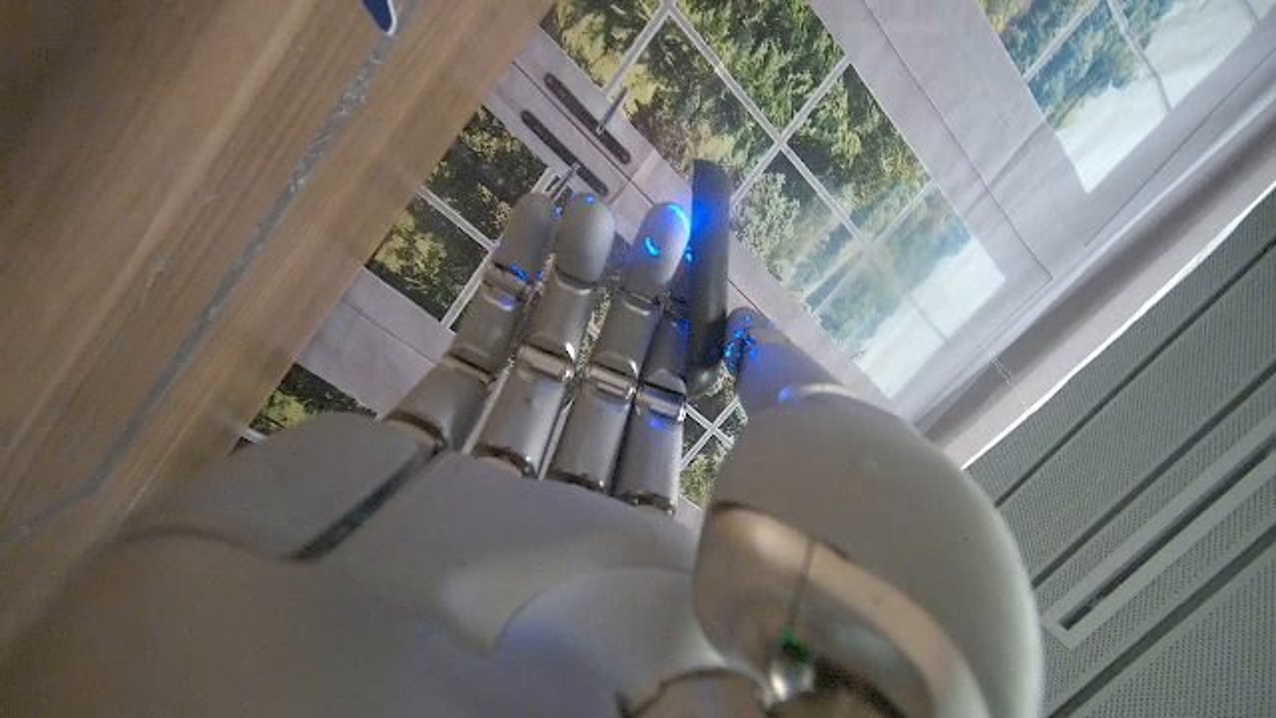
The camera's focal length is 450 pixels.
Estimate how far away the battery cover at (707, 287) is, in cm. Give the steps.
Physical size ~ 6.3 cm
Opposite edges: (704, 392), (712, 163)
Apparent size = sqrt((712 - 704)**2 + (392 - 163)**2) = 229 px
Distance = focal length * physical size / apparent size = 450 * 6.3 / 229 = 12.4 cm
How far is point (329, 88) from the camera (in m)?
0.24
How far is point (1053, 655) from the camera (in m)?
1.03
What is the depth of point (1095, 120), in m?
0.59
